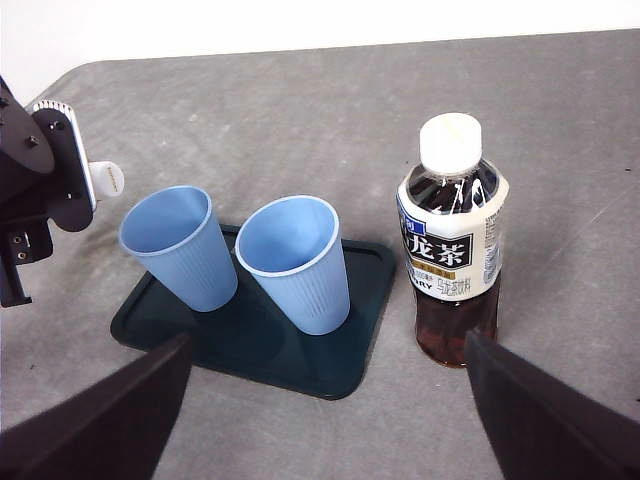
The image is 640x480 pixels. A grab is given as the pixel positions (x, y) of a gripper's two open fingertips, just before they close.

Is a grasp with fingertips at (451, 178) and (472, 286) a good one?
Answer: No

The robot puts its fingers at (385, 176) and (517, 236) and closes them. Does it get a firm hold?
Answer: No

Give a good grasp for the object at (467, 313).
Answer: [[381, 201], [532, 166]]

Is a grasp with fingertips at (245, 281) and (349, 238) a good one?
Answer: Yes

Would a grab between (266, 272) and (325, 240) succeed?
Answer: No

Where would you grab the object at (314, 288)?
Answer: [[244, 278], [347, 234]]

